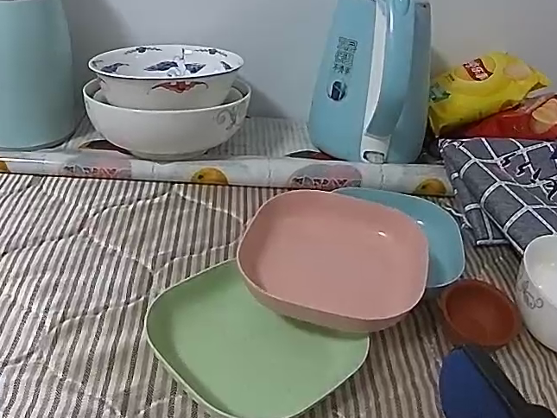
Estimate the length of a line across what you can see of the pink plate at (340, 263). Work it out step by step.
Physical size ~ 14.5 cm
Edges: (242, 238), (425, 283)
Apparent size = sqrt((425 - 242)**2 + (283 - 238)**2) = 188 px
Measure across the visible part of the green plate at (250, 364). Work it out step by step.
Physical size ~ 14.2 cm
Edges: (155, 300), (327, 395)
Apparent size = sqrt((327 - 155)**2 + (395 - 300)**2) = 196 px
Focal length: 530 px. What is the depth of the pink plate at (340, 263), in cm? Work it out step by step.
Depth = focal length * physical size / apparent size = 530 * 14.5 / 188 = 40.9 cm
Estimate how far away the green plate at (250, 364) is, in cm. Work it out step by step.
Depth = focal length * physical size / apparent size = 530 * 14.2 / 196 = 38.4 cm
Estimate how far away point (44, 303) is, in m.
0.413
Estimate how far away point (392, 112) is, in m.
0.519
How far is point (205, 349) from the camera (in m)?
0.378
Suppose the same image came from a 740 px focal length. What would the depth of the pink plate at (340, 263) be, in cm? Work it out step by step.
Depth = focal length * physical size / apparent size = 740 * 14.5 / 188 = 57.1 cm
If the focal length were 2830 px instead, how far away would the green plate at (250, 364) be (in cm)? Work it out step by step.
Depth = focal length * physical size / apparent size = 2830 * 14.2 / 196 = 205.0 cm
